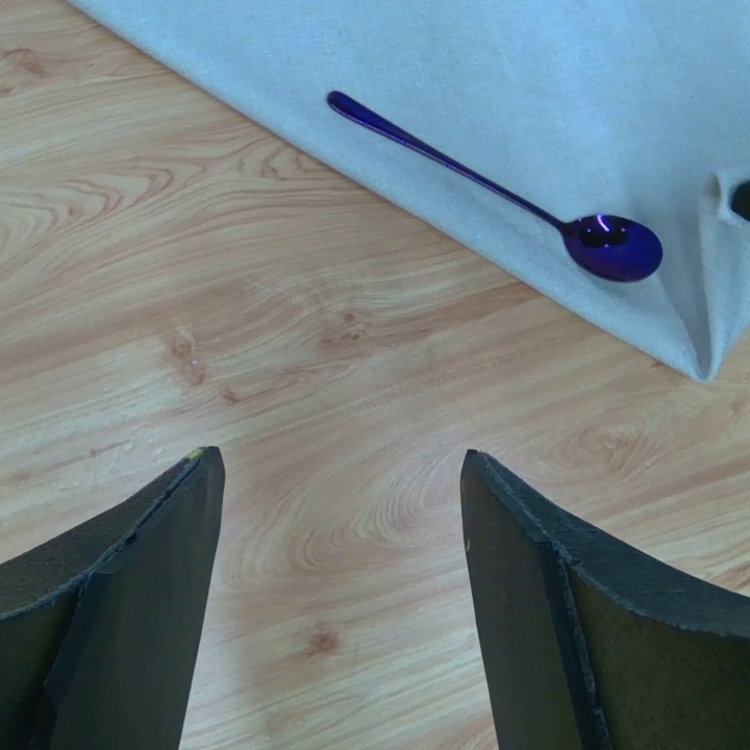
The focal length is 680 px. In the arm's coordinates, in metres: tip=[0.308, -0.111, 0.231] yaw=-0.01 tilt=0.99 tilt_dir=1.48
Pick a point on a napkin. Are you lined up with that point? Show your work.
Napkin: pixel (615, 102)
Going straight down, the gripper lands at: (292, 460)
Gap right in the picture ≈ 0.192 m
Gap up in the picture ≈ 0.218 m
Picture right, in the arm's axes = (cos(yaw), sin(yaw)) = (cos(-0.01), sin(-0.01)) = (1.000, -0.010)
Picture up, in the arm's axes = (-sin(yaw), cos(yaw)) = (0.010, 1.000)
Move = gap right * picture right + gap up * picture up = 0.192 * (1.000, -0.010) + 0.218 * (0.010, 1.000) = (0.194, 0.216) m
Target = tip + move = (0.308, -0.111) + (0.194, 0.216) = (0.502, 0.105) m
Distance to move = sqrt(0.194^2 + 0.216^2) = 0.290 m
Lined up (within 0.02 m)? 0.290 >= 0.02, so no
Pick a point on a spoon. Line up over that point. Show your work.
Spoon: pixel (615, 248)
Going straight down, the gripper lands at: (292, 460)
Gap right in the picture ≈ 0.181 m
Gap up in the picture ≈ 0.122 m
Picture right, in the arm's axes = (cos(yaw), sin(yaw)) = (cos(-0.01), sin(-0.01)) = (1.000, -0.010)
Picture up, in the arm's axes = (-sin(yaw), cos(yaw)) = (0.010, 1.000)
Move = gap right * picture right + gap up * picture up = 0.181 * (1.000, -0.010) + 0.122 * (0.010, 1.000) = (0.182, 0.120) m
Target = tip + move = (0.308, -0.111) + (0.182, 0.120) = (0.490, 0.009) m
Distance to move = sqrt(0.182^2 + 0.120^2) = 0.218 m
Lined up to begin with (within 0.02 m)? 0.218 >= 0.02, so no
